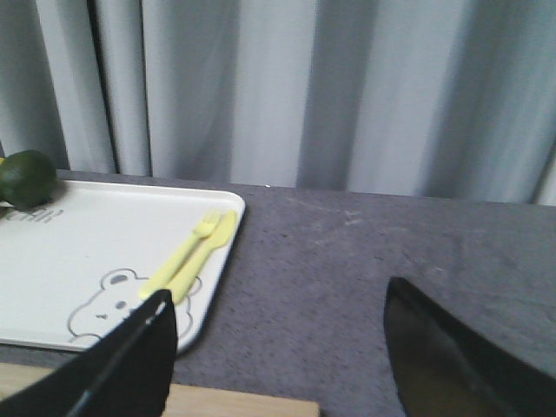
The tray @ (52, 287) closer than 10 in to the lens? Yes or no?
No.

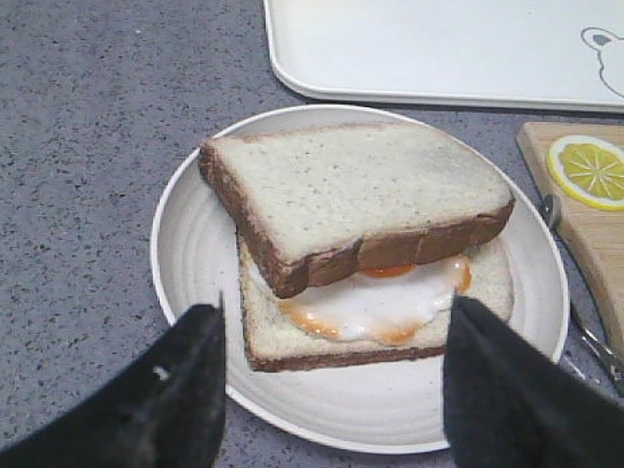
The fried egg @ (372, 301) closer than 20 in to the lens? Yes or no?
Yes.

